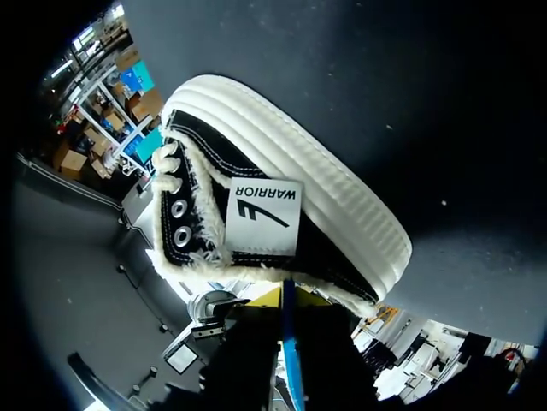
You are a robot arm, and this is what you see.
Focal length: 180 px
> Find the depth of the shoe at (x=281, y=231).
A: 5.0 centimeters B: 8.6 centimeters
B
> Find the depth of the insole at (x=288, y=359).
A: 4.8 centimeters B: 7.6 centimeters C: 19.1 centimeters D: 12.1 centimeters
B
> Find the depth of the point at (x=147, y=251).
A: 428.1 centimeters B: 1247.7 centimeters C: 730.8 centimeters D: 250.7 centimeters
D
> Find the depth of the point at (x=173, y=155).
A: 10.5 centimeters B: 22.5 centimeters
A
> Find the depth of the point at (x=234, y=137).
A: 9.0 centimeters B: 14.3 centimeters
A
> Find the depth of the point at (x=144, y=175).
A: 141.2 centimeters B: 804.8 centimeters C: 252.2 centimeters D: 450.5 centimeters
C
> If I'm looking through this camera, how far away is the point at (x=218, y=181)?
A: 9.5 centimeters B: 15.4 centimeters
A
